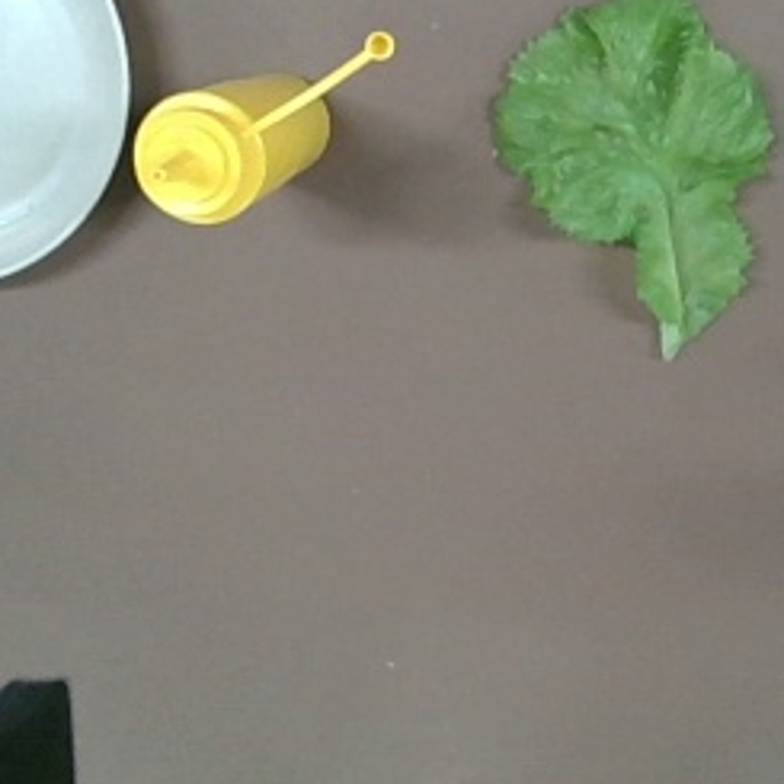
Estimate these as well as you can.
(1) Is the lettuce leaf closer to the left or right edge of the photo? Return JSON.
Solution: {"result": "right"}
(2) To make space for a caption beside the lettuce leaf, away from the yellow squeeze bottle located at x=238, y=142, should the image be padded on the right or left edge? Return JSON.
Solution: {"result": "right"}
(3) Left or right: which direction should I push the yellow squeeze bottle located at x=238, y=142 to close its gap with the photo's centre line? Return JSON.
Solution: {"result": "right"}
